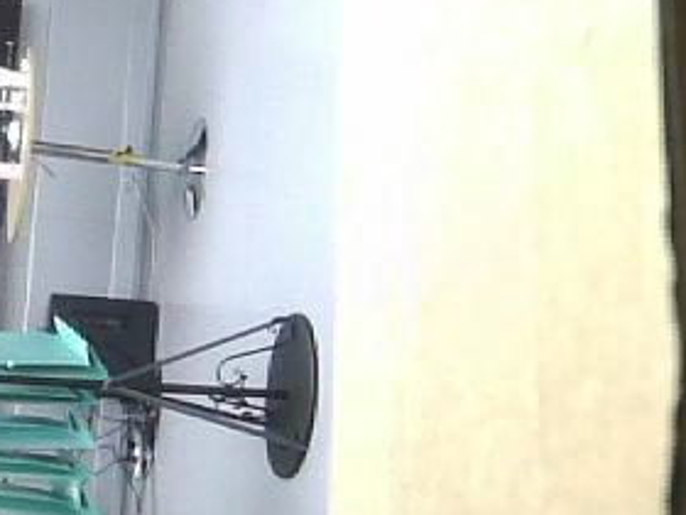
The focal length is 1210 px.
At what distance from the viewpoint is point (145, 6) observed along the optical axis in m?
6.745

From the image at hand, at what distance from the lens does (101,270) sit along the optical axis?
20.961 ft

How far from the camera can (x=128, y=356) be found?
581.2cm

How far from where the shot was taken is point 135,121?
6.609m

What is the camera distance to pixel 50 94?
647.5cm

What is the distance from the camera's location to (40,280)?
626.2 centimetres

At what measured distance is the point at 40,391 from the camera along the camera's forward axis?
4.501 m
